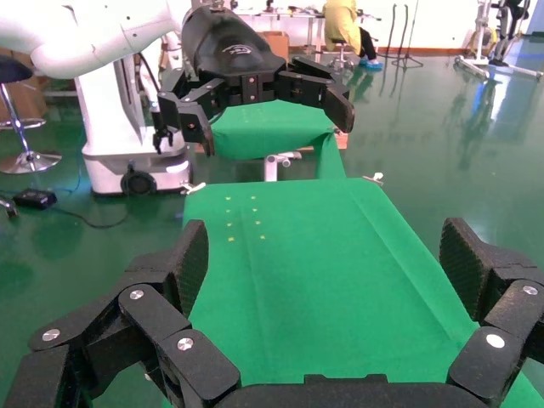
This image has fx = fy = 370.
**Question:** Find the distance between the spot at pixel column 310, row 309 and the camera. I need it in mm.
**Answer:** That's 688 millimetres.

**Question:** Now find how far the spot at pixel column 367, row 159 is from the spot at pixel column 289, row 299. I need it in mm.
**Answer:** They're about 1962 millimetres apart.

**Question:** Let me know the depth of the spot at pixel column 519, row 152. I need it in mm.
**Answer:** 2514 millimetres or so.

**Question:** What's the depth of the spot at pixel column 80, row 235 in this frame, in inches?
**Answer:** Estimated at 69.3 inches.

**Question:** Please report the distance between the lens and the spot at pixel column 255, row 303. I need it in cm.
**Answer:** Looks like 70.1 centimetres.

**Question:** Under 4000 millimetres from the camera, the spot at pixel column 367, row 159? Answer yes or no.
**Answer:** Yes

